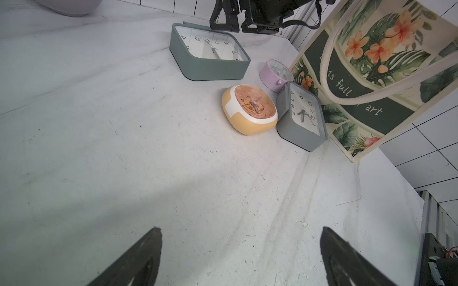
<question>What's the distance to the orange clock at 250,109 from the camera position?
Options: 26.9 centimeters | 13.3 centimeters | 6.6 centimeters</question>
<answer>26.9 centimeters</answer>
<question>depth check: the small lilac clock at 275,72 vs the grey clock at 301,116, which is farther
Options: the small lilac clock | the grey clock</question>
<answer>the small lilac clock</answer>
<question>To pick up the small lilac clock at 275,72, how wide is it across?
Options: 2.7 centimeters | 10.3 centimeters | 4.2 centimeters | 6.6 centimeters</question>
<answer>6.6 centimeters</answer>
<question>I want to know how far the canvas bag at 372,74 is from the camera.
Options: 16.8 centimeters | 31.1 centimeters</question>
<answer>31.1 centimeters</answer>
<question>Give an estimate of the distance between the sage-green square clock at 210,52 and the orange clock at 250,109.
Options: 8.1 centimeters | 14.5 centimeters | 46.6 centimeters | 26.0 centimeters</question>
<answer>14.5 centimeters</answer>
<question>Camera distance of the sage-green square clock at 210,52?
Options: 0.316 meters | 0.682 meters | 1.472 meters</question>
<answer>0.316 meters</answer>
